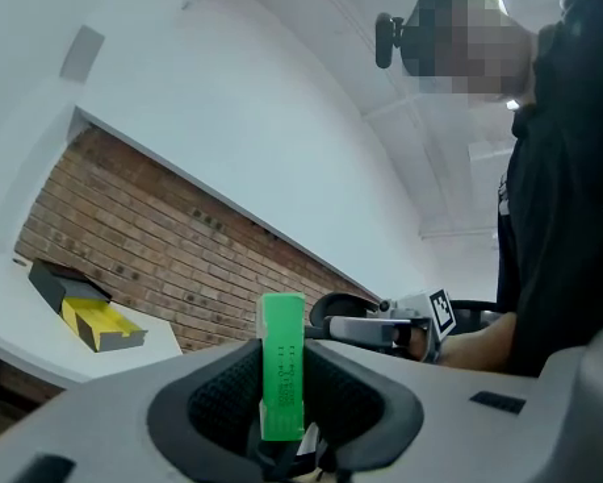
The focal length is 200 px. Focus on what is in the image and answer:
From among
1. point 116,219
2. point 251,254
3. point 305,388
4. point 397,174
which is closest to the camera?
point 305,388

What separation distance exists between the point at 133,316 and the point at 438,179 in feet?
11.092

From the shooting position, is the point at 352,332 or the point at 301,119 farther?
the point at 301,119

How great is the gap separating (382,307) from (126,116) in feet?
3.706

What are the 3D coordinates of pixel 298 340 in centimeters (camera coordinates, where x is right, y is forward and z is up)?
(-0.1, 10.4, -5.5)

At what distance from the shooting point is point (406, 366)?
2.58 inches

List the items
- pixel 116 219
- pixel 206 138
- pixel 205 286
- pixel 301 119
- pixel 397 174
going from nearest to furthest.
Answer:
1. pixel 116 219
2. pixel 206 138
3. pixel 205 286
4. pixel 301 119
5. pixel 397 174

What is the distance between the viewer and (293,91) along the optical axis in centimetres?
131.2

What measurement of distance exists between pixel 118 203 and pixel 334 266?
1.392 meters

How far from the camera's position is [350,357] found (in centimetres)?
8.0

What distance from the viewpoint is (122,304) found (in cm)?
67.3

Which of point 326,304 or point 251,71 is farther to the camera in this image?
point 251,71

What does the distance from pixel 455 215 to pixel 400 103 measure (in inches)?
83.35

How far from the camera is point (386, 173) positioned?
2.350m

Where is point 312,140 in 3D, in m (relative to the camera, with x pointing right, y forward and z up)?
(0.089, 1.401, 0.756)

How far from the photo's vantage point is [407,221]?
9.073 ft

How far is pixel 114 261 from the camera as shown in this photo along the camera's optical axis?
667mm

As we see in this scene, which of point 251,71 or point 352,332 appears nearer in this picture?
point 352,332

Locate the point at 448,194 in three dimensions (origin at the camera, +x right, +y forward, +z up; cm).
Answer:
(217.4, 259.5, 68.4)

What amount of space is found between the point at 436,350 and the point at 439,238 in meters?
3.897

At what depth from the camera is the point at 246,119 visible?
1020mm

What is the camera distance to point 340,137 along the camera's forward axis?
1686mm

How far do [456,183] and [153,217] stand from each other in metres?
3.339
